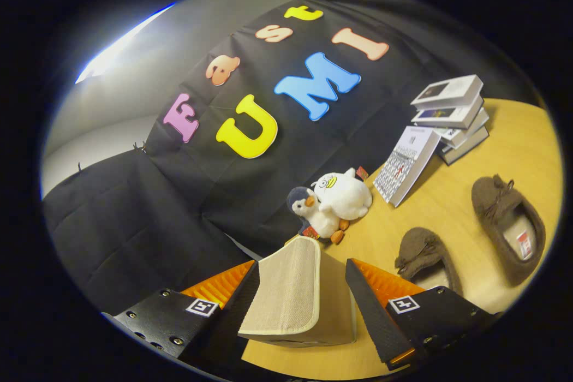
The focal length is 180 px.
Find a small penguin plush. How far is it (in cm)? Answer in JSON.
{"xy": [344, 195], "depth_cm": 53.3}
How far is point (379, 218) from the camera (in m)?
0.464
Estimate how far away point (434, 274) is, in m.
0.211
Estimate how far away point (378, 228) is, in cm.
43.9
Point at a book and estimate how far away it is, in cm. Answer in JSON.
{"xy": [417, 142], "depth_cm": 40.1}
